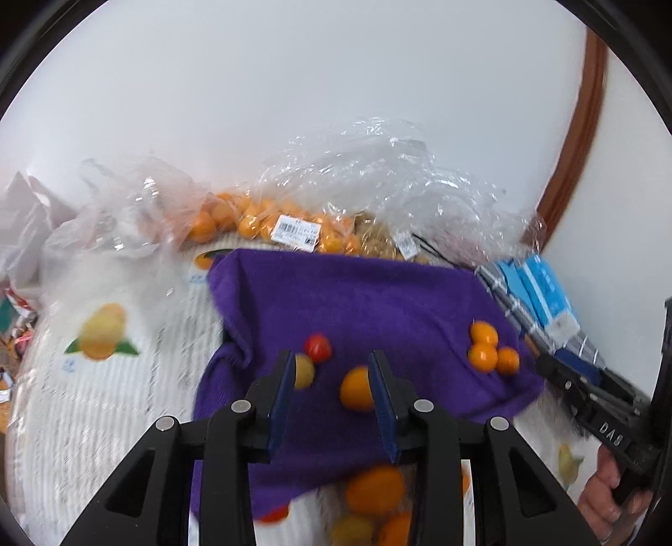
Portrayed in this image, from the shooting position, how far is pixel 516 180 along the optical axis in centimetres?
45.1

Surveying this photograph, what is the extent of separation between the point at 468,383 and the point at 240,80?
0.47 meters

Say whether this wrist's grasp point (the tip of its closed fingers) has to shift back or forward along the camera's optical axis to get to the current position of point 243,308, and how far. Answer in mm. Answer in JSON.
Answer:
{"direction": "forward", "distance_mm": 81}

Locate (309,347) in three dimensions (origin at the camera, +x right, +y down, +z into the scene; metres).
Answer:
(-0.018, 0.045, 0.208)

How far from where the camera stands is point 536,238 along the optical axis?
506 mm

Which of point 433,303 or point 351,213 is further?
point 351,213

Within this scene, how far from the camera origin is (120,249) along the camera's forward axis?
178 millimetres

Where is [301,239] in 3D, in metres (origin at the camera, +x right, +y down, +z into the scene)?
(-0.038, -0.066, 0.322)

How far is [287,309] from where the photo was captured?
252mm

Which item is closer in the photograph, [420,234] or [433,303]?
[433,303]

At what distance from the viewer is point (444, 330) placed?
0.28m

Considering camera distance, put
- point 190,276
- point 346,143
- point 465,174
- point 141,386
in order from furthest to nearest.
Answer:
point 465,174
point 346,143
point 190,276
point 141,386

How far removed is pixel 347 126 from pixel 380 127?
0.181ft

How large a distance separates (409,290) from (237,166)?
11.85 inches

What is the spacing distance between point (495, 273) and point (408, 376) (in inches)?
9.03

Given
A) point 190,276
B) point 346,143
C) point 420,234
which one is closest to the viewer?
point 190,276

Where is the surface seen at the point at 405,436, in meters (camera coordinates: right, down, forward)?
(0.023, 0.045, 0.070)

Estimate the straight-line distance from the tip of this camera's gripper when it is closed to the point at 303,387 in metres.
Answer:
0.07

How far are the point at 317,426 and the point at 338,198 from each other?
29.6 centimetres

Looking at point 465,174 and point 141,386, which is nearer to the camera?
point 141,386

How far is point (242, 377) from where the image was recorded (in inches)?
6.73

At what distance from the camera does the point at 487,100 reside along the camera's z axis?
1.038 feet

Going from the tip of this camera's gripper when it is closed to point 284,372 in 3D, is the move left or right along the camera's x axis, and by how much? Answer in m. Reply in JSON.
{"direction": "left", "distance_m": 0.019}

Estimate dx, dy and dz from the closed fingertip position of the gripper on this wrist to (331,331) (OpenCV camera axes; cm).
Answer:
(0.0, 0.3, 11.5)

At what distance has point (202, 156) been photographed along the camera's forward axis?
1.023 feet

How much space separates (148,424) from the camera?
5.43 inches

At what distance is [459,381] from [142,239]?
0.34 meters
